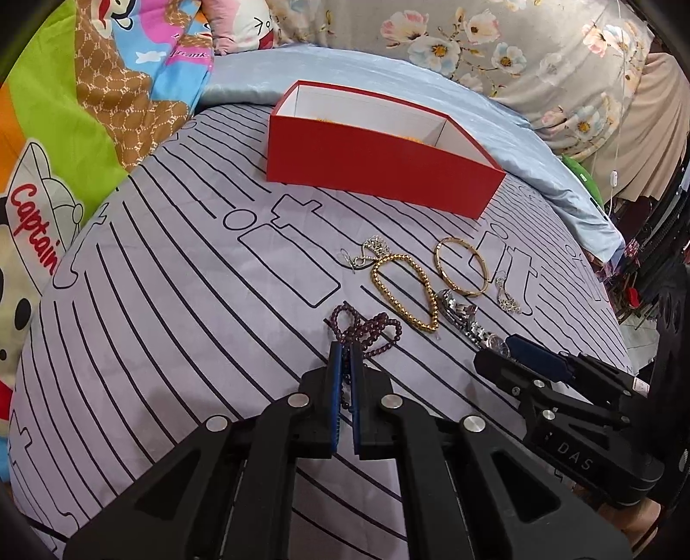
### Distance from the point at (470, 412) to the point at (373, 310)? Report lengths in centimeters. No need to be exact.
about 9 cm

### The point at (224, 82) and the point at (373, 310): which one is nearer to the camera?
the point at (373, 310)

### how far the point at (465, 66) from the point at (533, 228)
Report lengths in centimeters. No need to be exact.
about 103 cm

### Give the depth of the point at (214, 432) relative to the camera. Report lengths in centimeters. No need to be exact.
about 6 cm

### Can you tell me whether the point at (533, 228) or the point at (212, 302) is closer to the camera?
the point at (212, 302)

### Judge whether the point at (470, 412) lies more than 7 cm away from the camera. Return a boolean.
true

